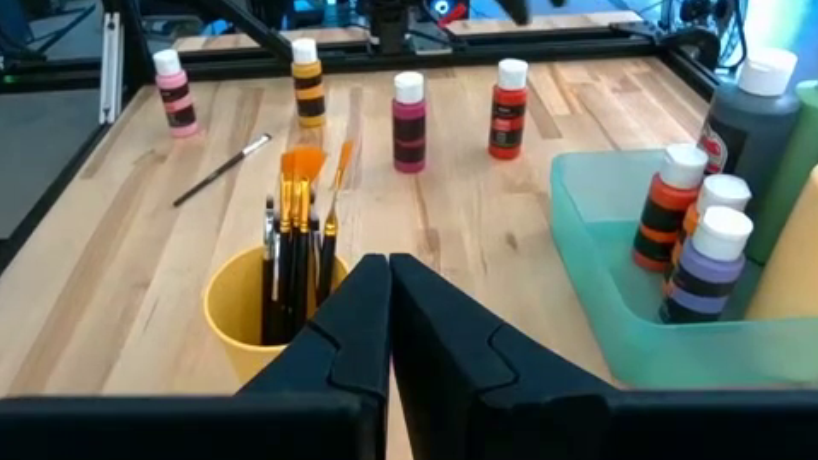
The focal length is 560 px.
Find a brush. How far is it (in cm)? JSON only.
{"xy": [327, 262], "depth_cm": 31.6}
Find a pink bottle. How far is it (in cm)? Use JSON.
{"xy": [171, 79], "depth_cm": 62.0}
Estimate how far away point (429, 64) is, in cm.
77.0
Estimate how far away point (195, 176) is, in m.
0.59
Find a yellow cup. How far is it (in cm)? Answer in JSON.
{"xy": [233, 291], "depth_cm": 32.1}
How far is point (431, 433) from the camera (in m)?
0.08
